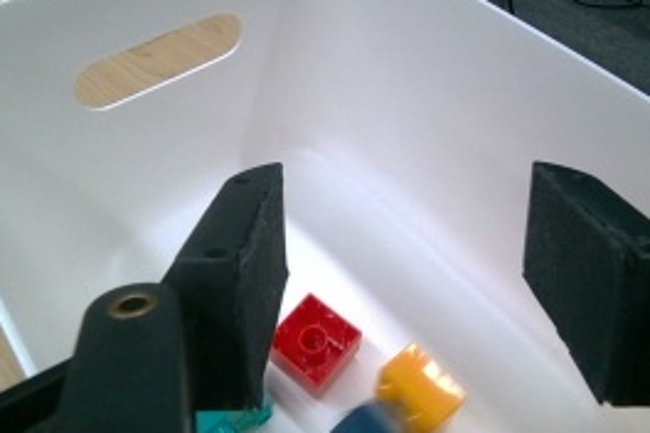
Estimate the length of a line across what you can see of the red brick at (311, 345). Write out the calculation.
True size ≈ 3.3 cm
Edges: (289, 375), (336, 315)
Size in the image = √((336 − 289)² + (375 − 315)²) = 76 px
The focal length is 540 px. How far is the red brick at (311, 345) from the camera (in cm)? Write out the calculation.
Depth = focal length × true size ÷ size in the image = 540 × 3.3 ÷ 76 = 23.4 cm
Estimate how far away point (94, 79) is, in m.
0.38
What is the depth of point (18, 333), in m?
0.10
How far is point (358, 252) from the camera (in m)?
0.30
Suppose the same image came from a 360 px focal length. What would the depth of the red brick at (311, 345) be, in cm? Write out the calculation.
Depth = focal length × true size ÷ size in the image = 360 × 3.3 ÷ 76 = 15.6 cm
